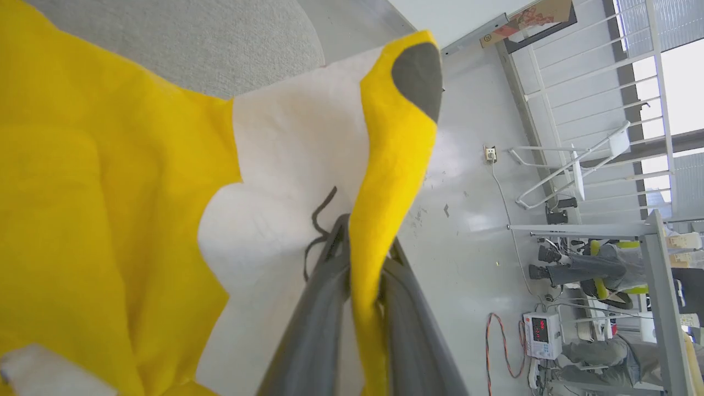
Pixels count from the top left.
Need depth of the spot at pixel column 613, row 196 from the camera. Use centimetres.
285.1cm
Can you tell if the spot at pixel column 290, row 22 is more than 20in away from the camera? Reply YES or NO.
NO
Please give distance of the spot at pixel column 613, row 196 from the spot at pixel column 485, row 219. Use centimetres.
247.6cm
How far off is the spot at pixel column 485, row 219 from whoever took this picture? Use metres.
1.518m
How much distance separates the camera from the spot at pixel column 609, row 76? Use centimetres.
225.0cm
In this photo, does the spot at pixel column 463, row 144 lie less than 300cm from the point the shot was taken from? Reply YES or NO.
YES
